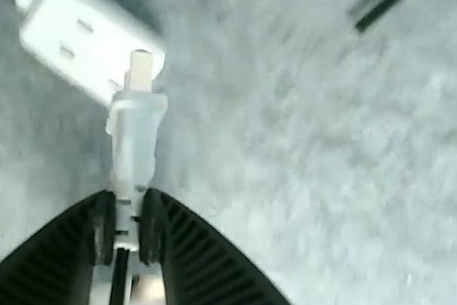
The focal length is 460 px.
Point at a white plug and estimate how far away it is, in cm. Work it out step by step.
Location: (75, 30)
Endpoints: (58, 74), (110, 0)
Apparent size = sqrt((110 - 58)**2 + (74 - 0)**2) = 90 px
Actual size ~ 3.4 cm
Distance = focal length * actual size / apparent size = 460 * 3.4 / 90 = 17.4 cm
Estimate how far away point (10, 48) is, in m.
0.186
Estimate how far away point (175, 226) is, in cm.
11.5
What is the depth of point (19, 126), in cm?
20.1
